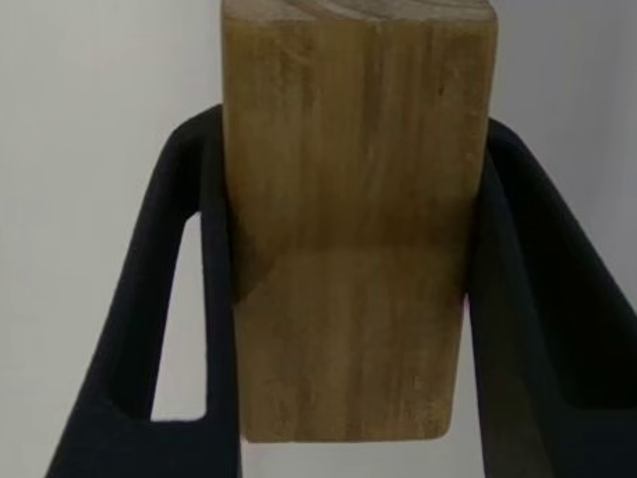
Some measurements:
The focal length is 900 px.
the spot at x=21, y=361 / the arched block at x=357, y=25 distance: 17 cm.
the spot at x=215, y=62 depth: 19 cm.
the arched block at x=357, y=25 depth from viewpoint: 9 cm.
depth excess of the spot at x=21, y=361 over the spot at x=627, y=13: 4 cm.
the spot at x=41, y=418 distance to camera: 24 cm.
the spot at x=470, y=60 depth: 9 cm.
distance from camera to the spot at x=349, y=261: 11 cm.
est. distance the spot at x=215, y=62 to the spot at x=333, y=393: 10 cm.
